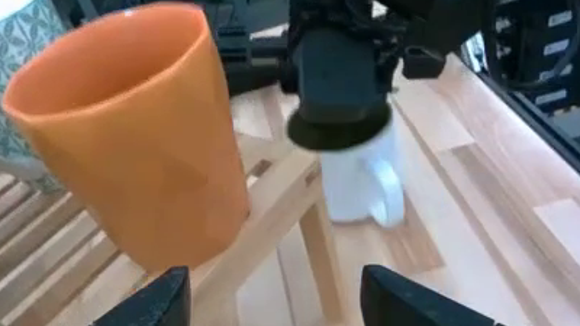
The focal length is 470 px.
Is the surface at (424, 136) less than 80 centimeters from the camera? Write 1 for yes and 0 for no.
1
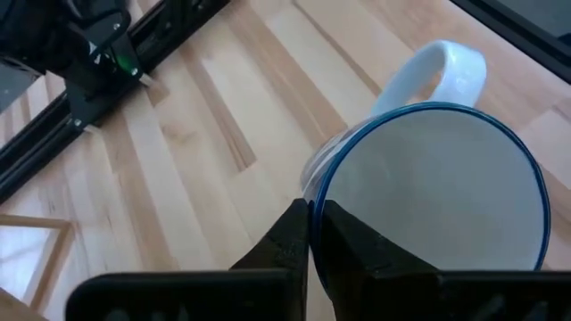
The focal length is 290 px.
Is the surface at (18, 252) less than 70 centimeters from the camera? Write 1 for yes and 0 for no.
1
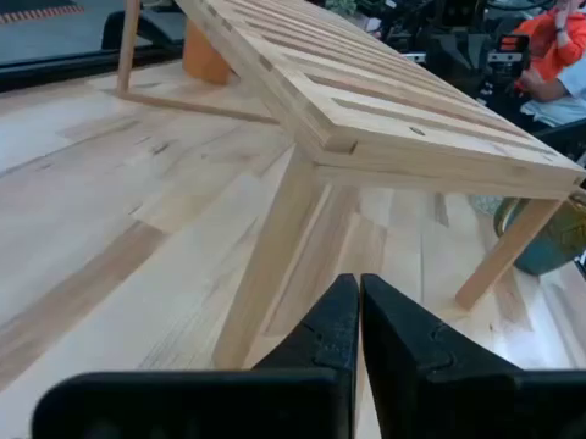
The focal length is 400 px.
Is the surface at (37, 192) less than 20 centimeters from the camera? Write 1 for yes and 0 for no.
0
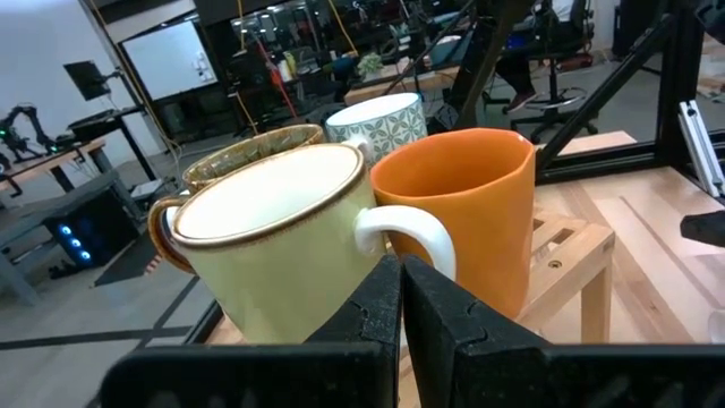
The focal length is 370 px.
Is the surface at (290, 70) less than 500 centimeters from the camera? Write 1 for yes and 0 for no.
1
